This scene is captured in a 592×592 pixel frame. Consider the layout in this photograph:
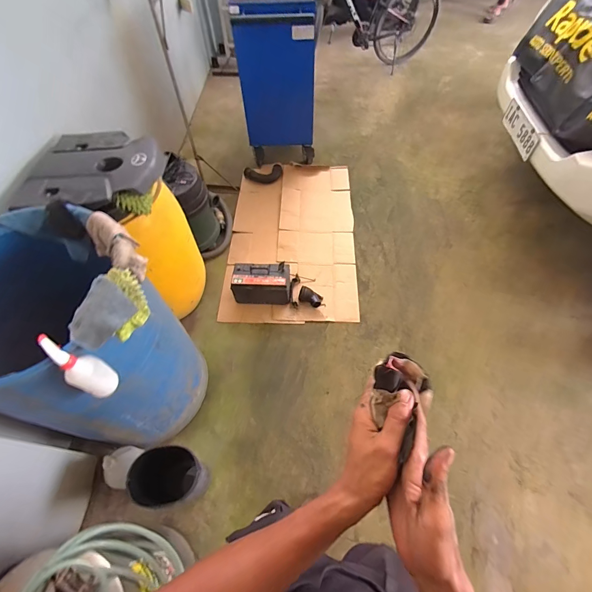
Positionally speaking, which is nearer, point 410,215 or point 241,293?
point 241,293

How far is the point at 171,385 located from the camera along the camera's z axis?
3.834ft

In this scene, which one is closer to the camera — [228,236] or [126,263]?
[126,263]

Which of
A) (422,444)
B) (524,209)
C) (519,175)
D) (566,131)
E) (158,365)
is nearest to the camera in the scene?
(422,444)

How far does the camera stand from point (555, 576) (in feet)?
3.99

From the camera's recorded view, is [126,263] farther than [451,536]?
Yes

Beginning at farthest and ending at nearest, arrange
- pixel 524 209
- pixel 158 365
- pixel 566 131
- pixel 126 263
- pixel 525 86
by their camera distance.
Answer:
pixel 524 209, pixel 525 86, pixel 566 131, pixel 158 365, pixel 126 263

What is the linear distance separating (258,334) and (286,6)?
6.010 feet

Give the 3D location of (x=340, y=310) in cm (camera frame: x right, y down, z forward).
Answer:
(24.8, 8.0, 180.9)

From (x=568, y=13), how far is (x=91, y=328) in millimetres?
2342

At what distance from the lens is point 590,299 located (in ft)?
5.61

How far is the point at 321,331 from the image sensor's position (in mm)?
1751

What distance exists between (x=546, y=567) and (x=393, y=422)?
1.51 meters

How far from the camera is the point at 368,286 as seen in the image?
1881mm

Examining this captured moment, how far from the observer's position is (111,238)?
36.62 inches

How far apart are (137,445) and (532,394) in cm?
177.9

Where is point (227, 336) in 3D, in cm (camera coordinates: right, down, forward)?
(-36.4, 21.4, 171.8)

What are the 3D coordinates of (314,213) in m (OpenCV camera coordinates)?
(0.128, -0.561, 2.205)

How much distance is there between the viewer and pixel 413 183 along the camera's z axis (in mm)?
2349

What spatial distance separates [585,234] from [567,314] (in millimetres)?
617

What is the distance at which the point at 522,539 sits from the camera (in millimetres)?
1276

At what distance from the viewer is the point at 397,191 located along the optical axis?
2.31 m

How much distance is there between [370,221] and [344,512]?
6.532 feet
